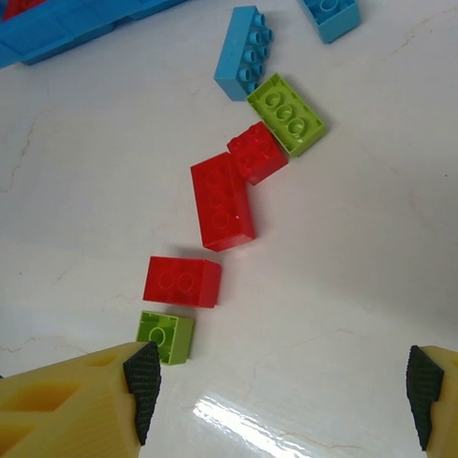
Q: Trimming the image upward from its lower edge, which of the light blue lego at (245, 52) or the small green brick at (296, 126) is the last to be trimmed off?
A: the light blue lego
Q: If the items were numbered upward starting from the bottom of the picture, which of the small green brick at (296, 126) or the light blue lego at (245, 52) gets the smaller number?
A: the small green brick
